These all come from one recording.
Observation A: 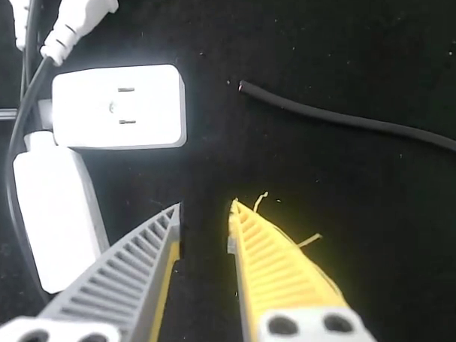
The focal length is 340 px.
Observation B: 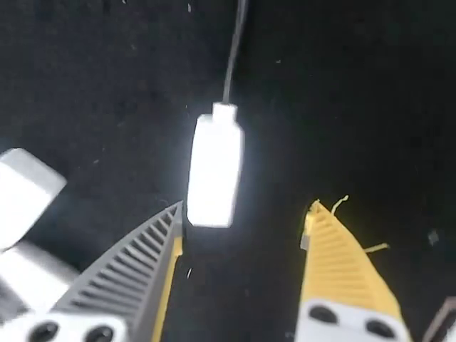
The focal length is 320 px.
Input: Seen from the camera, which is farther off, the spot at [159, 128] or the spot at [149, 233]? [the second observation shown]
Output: the spot at [159, 128]
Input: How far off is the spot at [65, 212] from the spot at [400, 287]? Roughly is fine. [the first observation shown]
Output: 143mm
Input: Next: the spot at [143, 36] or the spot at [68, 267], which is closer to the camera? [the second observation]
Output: the spot at [143, 36]
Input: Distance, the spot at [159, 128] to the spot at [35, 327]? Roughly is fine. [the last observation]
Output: 108mm
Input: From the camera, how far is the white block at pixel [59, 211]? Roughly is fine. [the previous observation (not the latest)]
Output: 118mm
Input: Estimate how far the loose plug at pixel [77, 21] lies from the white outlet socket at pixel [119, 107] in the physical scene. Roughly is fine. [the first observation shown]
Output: 38mm
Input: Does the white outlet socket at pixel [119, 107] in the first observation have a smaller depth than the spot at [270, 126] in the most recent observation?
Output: yes
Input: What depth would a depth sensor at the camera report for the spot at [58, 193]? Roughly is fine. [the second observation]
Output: 174mm
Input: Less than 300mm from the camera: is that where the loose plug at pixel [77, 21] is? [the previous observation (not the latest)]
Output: yes
